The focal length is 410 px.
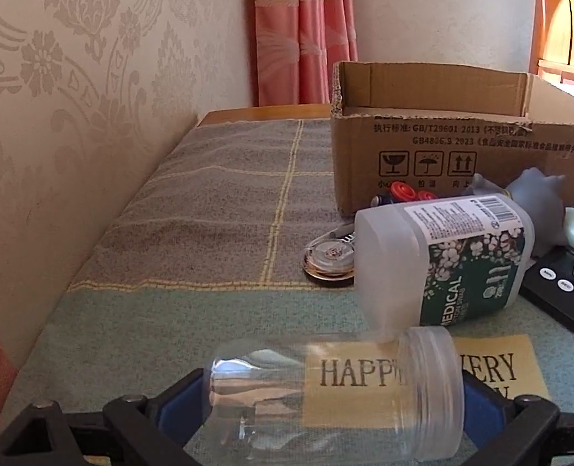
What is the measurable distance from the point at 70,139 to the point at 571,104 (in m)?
0.460

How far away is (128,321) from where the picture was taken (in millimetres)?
227

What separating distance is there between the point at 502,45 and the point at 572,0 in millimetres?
347

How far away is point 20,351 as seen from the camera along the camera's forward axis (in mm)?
204

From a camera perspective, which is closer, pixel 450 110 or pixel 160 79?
pixel 160 79

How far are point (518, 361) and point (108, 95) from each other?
359mm

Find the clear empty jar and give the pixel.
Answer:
(337,398)

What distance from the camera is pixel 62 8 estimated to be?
235 millimetres

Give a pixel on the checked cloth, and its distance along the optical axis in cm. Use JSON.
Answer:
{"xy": [237, 215], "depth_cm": 31.1}

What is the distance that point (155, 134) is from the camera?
42.8 cm

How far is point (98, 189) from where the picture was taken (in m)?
0.312

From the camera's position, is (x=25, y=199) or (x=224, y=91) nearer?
(x=25, y=199)

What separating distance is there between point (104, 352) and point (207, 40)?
531mm

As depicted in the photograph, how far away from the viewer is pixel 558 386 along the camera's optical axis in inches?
6.25

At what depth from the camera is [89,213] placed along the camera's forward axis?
0.298m

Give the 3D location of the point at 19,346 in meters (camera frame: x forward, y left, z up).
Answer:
(0.205, 0.164, -0.063)

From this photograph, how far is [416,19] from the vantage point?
1.288 m

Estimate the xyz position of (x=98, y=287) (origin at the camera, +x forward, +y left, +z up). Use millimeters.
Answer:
(255, 127, -33)
